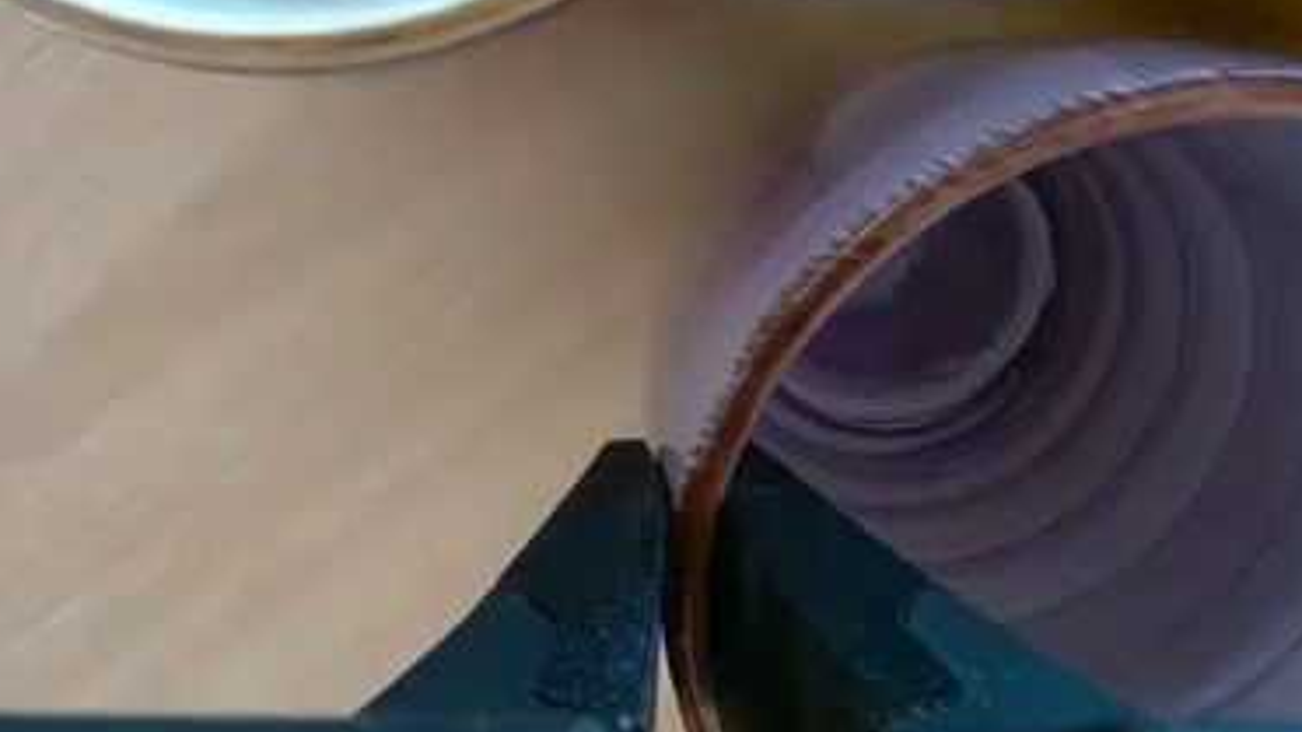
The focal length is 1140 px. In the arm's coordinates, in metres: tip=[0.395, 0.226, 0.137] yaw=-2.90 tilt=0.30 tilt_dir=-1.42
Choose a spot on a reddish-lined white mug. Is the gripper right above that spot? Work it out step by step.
Reddish-lined white mug: at (1188, 450)
Where the gripper would land: (611, 365)
Offset right in the image ≈ 0.076 m
Offset up in the image ≈ -0.005 m
Image right, in the arm's axes = (cos(yaw), sin(yaw)) = (cos(-2.90), sin(-2.90)) = (-0.971, -0.239)
Image up, in the arm's axes = (-sin(yaw), cos(yaw)) = (0.239, -0.971)
Move = offset right * image right + offset up * image up = 0.076 * (-0.971, -0.239) + (-0.005) * (0.239, -0.971) = (-0.075, -0.013) m
Target = tip + move = (0.395, 0.226) + (-0.075, -0.013) = (0.320, 0.213) m
Length of the move = sqrt((-0.075)^2 + (-0.013)^2) = 0.076 m
Lined up (within 0.02 m)? 0.076 >= 0.02, so no
